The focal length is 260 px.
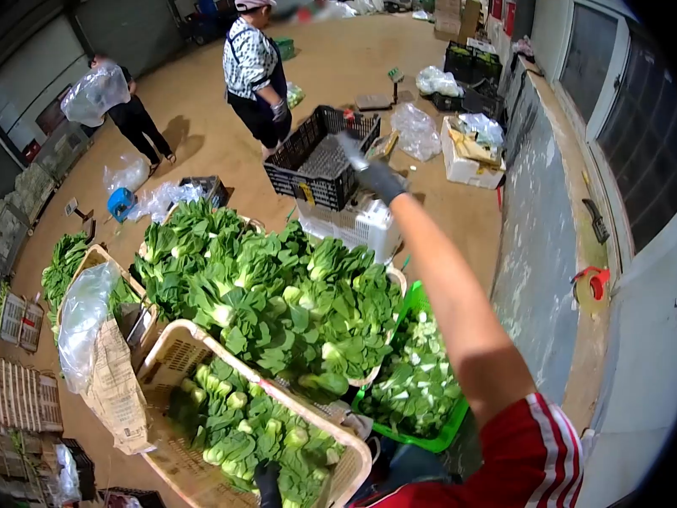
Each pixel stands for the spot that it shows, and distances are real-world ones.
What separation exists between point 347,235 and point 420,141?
1150 mm

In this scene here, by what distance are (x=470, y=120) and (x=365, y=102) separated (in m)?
1.168

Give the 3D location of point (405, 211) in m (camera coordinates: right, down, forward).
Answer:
(0.099, -0.062, 0.372)

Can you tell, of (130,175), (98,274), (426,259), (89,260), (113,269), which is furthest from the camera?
(130,175)

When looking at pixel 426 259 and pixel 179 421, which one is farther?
pixel 179 421

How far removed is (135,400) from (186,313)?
33.0 cm

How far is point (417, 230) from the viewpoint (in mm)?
349

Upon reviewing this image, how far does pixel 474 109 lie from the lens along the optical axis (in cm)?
192.1

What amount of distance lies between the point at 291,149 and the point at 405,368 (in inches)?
48.80

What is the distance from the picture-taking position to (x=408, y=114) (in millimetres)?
2064

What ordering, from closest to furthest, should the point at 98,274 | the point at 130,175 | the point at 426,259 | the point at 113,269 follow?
the point at 426,259 → the point at 98,274 → the point at 113,269 → the point at 130,175

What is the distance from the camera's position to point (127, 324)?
0.652 meters

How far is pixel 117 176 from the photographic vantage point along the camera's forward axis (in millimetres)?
1935

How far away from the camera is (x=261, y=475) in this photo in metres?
0.426

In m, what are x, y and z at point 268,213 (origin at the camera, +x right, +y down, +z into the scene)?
(-0.522, -0.305, 1.902)

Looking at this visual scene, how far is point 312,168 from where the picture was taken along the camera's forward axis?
141.8 centimetres

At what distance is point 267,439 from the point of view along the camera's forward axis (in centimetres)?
67.1

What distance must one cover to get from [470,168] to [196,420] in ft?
7.269

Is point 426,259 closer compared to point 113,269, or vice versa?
point 426,259

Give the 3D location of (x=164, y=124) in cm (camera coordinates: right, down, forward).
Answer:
(-257.8, -198.2, 291.7)

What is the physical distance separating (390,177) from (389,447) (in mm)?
1129

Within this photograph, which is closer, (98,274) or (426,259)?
(426,259)

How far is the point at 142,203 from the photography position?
6.666 ft
